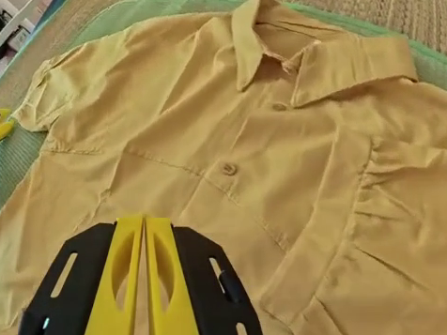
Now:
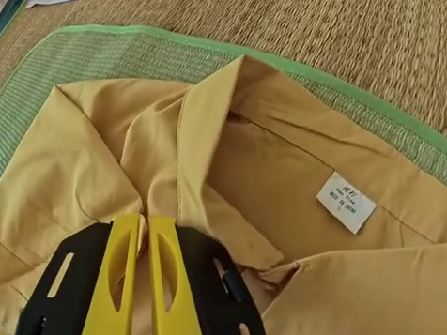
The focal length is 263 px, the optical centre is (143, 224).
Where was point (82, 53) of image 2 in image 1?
[148, 11]
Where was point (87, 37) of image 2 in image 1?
[150, 2]
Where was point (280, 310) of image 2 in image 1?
[302, 87]
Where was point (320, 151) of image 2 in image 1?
[307, 33]
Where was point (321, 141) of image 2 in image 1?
[307, 30]
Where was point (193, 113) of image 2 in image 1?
[239, 16]
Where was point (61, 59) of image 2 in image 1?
[129, 16]
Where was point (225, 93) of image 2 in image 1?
[255, 5]
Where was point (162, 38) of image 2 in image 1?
out of view
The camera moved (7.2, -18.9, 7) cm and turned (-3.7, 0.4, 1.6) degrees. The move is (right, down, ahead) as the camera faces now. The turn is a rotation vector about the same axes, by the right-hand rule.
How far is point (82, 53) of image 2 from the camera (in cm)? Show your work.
In image 1: (148, 11)
Lens distortion: too large to triangulate
Depth by eye ≈ 28.4 cm
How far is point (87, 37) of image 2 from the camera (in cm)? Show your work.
In image 1: (150, 2)
Lens distortion: too large to triangulate
Depth by eye ≈ 28.4 cm
